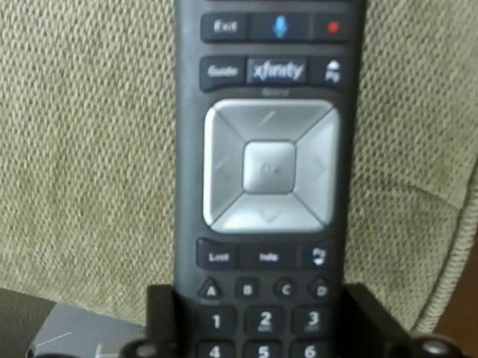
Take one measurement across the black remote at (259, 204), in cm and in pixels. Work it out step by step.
Real size ≈ 4.6 cm
Endpoints: (176, 204), (347, 204)
Size in the image = 347 - 176 = 171 px
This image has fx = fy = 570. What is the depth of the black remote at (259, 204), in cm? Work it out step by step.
Depth = focal length × real size / size in the image = 570 × 4.6 / 171 = 15.3 cm
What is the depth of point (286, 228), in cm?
15.6
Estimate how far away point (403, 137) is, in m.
0.236
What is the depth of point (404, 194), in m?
0.243
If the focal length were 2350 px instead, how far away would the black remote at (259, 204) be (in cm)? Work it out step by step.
Depth = focal length × real size / size in the image = 2350 × 4.6 / 171 = 63.2 cm
